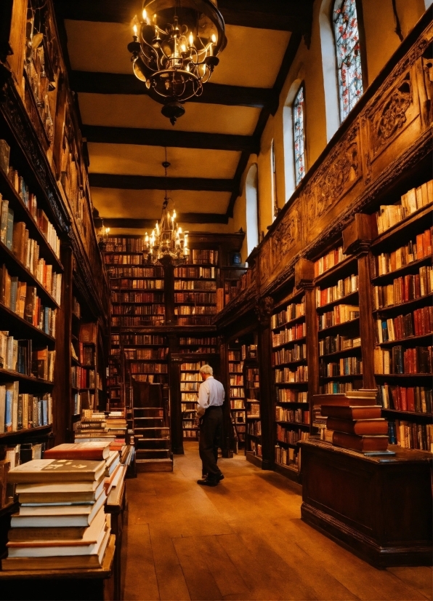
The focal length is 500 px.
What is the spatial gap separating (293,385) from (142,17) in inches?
191

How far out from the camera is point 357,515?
10.8 ft

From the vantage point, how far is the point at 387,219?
161 inches

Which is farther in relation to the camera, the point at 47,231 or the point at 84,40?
the point at 84,40

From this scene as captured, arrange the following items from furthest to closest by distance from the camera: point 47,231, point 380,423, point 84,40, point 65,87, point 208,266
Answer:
point 208,266, point 84,40, point 65,87, point 47,231, point 380,423

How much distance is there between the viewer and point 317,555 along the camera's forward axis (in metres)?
3.30

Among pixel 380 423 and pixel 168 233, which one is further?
pixel 168 233

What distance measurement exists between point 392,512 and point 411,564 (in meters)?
0.31

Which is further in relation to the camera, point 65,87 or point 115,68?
point 115,68

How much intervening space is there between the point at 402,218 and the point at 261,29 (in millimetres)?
4943

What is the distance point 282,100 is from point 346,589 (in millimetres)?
7355

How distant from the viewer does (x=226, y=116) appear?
9453mm

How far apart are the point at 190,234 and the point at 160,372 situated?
3419mm

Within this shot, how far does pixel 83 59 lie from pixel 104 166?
3.41 meters

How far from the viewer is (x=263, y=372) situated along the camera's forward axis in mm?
7605

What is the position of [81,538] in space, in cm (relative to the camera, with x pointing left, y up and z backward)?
(40, -71, -149)

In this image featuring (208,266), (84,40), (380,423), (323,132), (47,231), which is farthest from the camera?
(208,266)

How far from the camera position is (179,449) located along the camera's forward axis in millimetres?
9617

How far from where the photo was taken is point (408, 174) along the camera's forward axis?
3.69 metres

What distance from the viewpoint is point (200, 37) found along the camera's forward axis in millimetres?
4508

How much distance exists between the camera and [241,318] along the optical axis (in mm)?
9195

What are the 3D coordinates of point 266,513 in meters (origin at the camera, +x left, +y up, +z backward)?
(-0.46, -1.97, -4.61)

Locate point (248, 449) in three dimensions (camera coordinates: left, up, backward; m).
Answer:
(-0.58, -2.65, -8.85)
